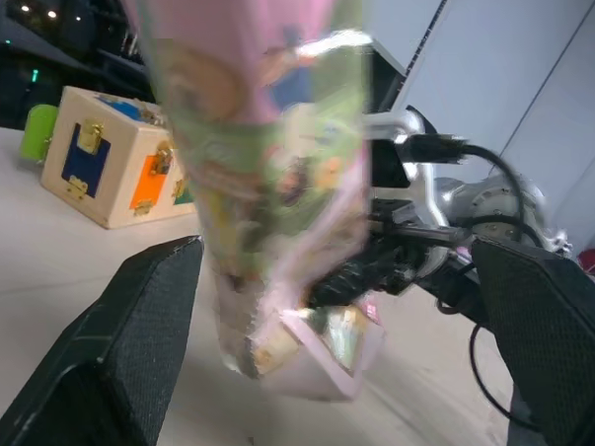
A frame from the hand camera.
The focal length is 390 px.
From where this photo was taken, how far away is point (526, 277)? (in centimetres) No need to be exact. Number only.
Answer: 8
Checking: how far is point (151, 291) from my camera right now? (in centimetres) No need to be exact. Number only.
Answer: 7
I'd like to know the distance between point (366, 196) and point (151, 291). (in centimetres) No need to be exact. Number only.
Answer: 12
